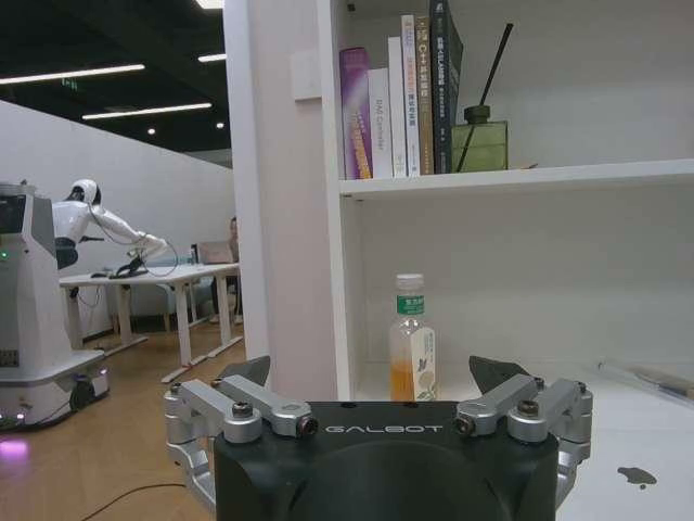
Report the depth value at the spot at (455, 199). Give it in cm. 81.7 cm.
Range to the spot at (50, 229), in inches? 94.4 in.
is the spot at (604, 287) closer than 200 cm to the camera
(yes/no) Yes.
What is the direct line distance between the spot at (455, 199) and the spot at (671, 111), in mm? 398 mm.
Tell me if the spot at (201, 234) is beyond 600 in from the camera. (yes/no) No.
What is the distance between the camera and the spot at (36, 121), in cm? 362.8 cm.
